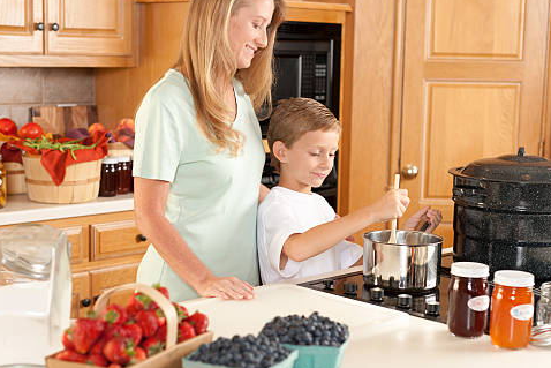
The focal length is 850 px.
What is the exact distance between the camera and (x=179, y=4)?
3.39 m

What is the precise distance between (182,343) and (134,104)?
2509 millimetres

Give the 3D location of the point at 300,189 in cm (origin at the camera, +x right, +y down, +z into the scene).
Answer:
(6, 1, 214)

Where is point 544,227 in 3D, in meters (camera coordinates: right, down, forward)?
(0.60, 0.10, 1.88)

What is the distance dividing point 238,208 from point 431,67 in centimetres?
211

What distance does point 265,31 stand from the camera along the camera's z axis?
1972 mm

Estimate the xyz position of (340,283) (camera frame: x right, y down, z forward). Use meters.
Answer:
(0.15, 0.22, 1.91)

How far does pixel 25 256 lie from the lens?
136 centimetres

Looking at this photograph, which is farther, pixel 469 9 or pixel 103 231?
pixel 469 9

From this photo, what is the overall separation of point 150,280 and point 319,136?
1.79ft

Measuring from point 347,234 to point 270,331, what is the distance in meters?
0.66

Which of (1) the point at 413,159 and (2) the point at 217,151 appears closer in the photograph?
(2) the point at 217,151

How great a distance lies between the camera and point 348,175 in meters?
3.83

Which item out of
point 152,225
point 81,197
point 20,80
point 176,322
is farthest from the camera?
point 20,80

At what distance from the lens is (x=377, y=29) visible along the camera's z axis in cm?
382

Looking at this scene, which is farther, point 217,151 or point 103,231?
point 103,231

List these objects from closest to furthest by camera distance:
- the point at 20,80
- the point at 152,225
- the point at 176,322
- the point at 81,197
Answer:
the point at 176,322, the point at 152,225, the point at 81,197, the point at 20,80

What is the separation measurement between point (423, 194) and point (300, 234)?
2.04 metres

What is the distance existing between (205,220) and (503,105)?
2337 millimetres

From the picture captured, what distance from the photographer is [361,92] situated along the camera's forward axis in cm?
381

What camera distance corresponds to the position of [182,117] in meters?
1.89

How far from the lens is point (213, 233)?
1.99 metres

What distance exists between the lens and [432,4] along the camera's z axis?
3846mm
